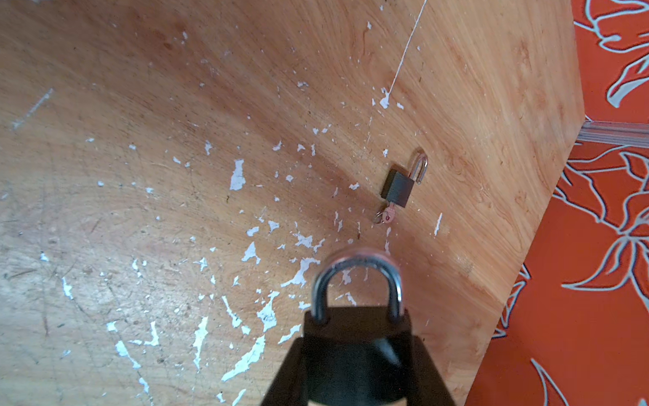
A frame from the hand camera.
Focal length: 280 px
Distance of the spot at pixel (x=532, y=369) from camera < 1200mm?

yes

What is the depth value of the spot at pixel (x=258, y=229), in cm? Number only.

21.5

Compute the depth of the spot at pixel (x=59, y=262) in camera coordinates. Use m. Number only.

0.160

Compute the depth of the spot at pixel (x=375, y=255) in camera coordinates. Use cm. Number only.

7.6

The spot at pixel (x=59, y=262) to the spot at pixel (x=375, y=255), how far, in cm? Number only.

17.0

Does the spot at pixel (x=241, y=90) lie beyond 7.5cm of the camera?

yes

